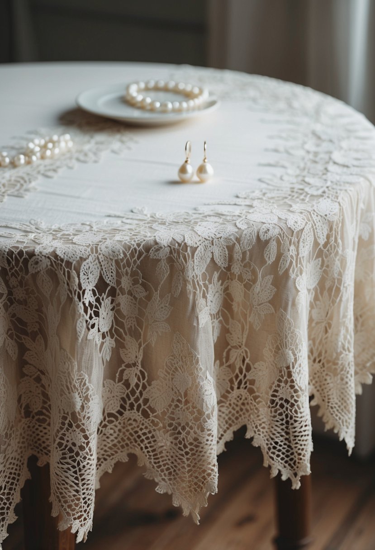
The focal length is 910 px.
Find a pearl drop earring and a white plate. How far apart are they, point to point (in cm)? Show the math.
Pearl drop earring: pixel (204, 168), depth ≈ 66.8 cm
White plate: pixel (130, 114), depth ≈ 78.6 cm
Offset across the image ≈ 8.6 cm
Depth offset = 78.6 - 66.8 = 11.8 cm
Straight-line distance = √(offset across the image² + depth offset²) = √(8.6² + 11.8²) = 14.6 cm
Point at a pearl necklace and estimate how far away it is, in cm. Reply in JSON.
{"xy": [162, 86], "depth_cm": 84.8}
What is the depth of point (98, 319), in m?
0.596
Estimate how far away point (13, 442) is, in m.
0.621
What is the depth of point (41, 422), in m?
0.635
